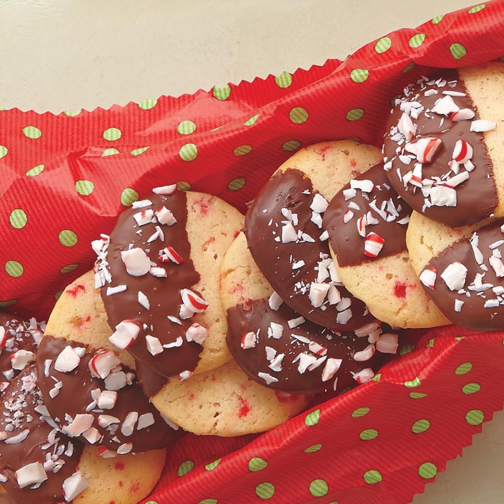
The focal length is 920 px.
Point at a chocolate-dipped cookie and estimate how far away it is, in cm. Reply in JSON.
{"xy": [302, 232], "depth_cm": 29.0}
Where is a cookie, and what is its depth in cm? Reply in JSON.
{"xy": [168, 281], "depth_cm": 29.5}
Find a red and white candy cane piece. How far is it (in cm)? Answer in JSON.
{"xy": [125, 334], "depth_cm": 28.5}
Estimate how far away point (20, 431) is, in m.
0.314
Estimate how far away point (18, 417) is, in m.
0.316
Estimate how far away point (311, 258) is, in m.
0.290
